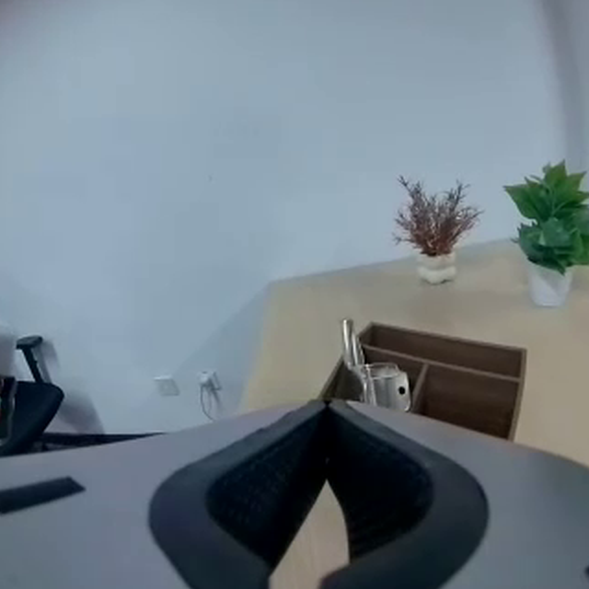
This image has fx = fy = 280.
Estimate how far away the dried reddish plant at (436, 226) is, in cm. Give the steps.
True size ≈ 15.9 cm
Opposite edges: (435, 255), (439, 194)
Size in the image = √((439 - 435)² + (255 - 194)²) = 61 px
Distance from the camera = focal length · true size / size in the image = 280 · 15.9 / 61 = 73.0 cm
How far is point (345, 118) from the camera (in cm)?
84.3
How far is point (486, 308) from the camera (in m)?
0.558
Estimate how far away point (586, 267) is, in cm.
62.3
